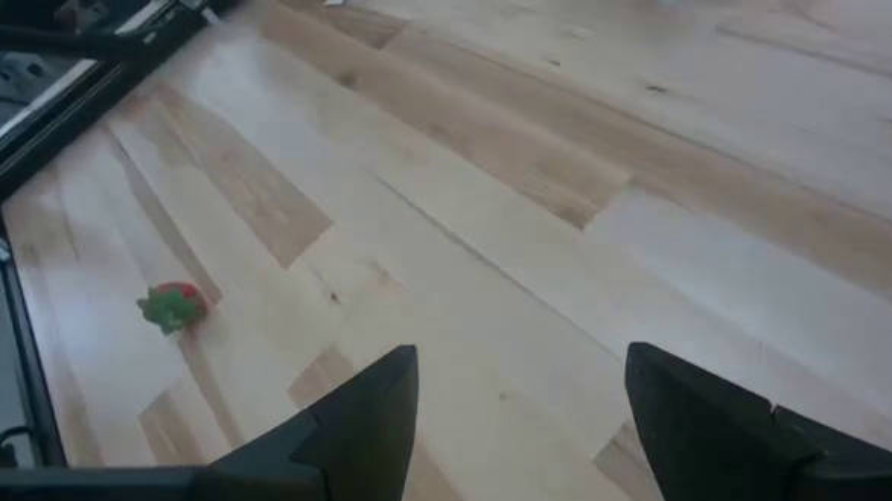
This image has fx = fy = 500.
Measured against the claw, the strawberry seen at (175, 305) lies left.
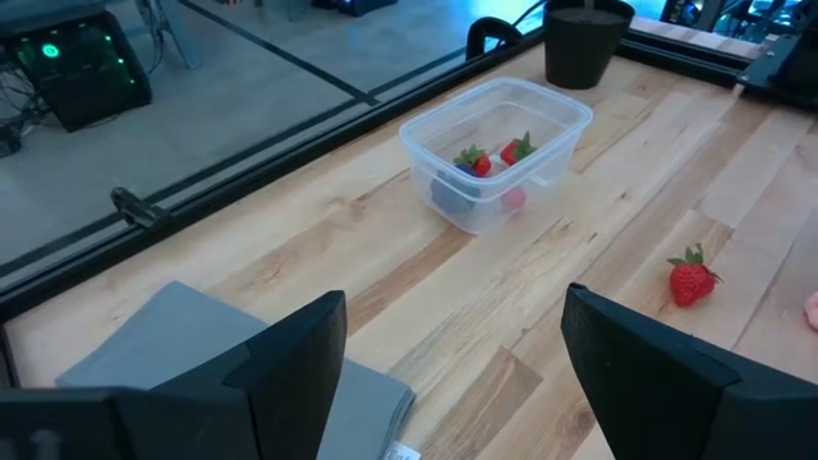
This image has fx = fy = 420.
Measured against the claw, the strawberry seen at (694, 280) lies right.
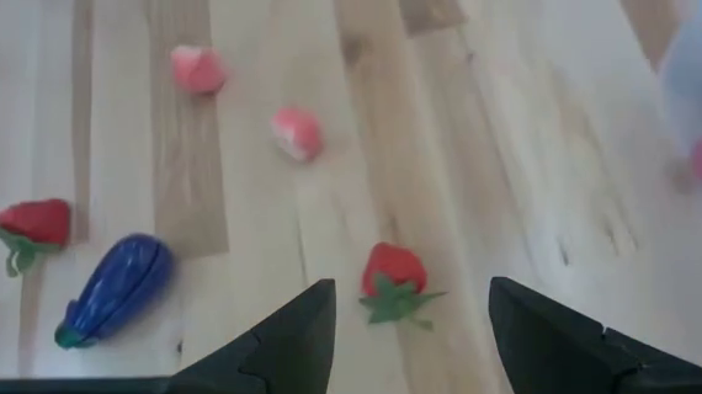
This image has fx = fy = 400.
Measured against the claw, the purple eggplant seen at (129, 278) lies left.
